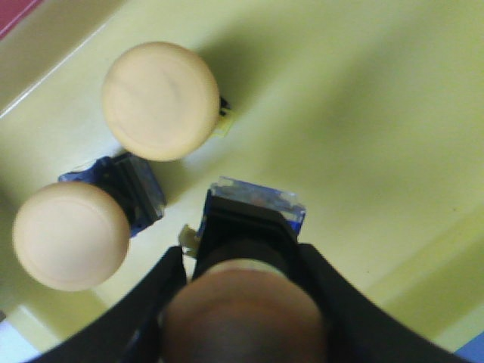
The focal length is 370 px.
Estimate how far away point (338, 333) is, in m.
0.07
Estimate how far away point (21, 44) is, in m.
0.17
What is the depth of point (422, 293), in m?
0.21
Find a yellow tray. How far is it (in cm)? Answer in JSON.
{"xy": [362, 128], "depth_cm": 20.0}
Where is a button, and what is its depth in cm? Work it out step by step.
Location: (246, 314)
Edge pixels: (165, 311), (318, 311)
Size in the image = 318 − 165 = 153 px
Actual size ≈ 3.2 cm
Depth = focal length × actual size / size in the image = 370 × 3.2 / 153 = 7.7 cm
